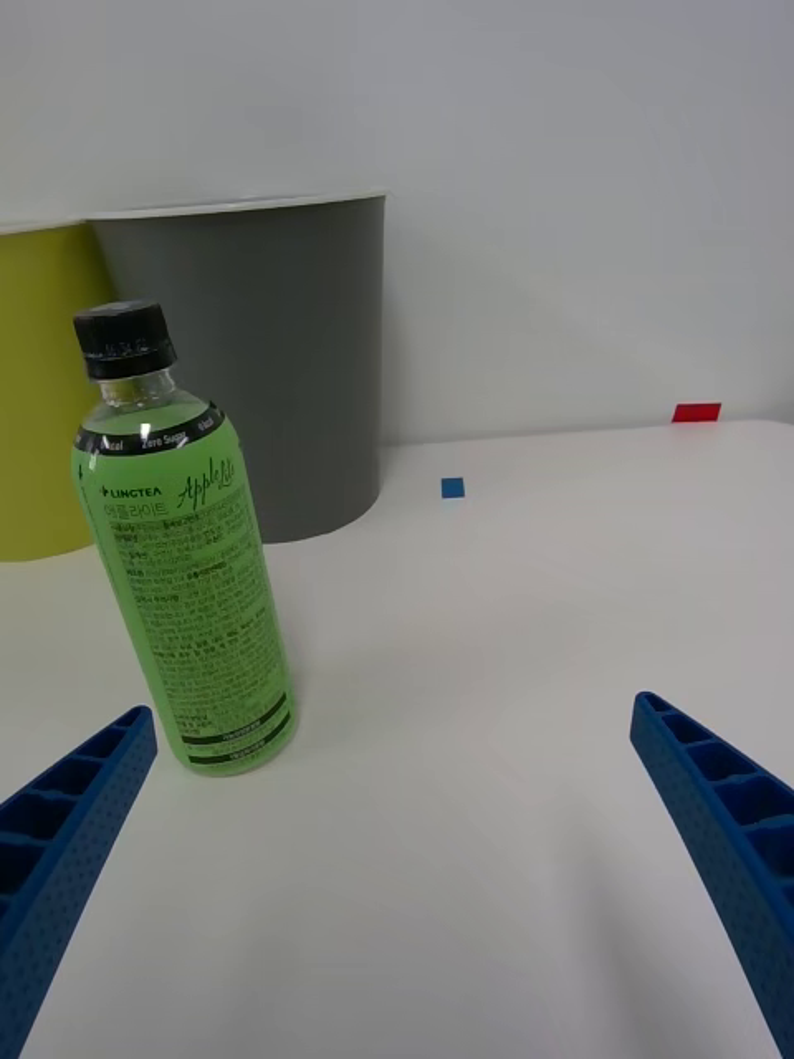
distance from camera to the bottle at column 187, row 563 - 24.3 centimeters.
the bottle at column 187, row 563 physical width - 6.0 centimeters.
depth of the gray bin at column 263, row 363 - 41.4 centimeters.
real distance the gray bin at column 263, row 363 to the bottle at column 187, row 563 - 20.8 centimeters.
